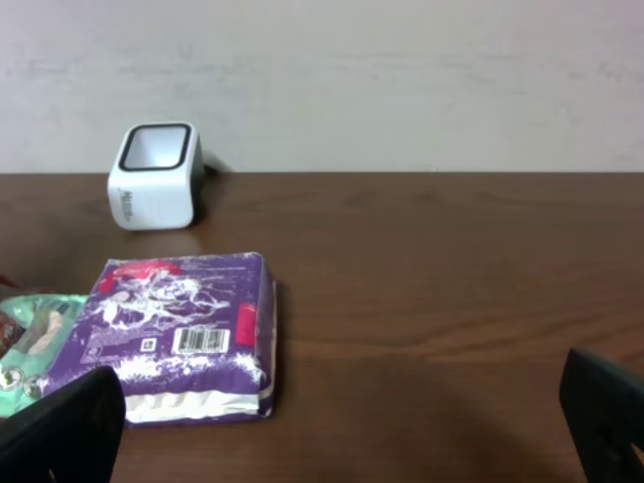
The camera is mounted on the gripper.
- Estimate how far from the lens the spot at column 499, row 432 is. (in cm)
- The spot at column 499, row 432 sits about 26.0 centimetres away.
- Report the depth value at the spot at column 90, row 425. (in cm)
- Approximately 8.5 centimetres.
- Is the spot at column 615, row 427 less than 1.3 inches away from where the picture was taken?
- no
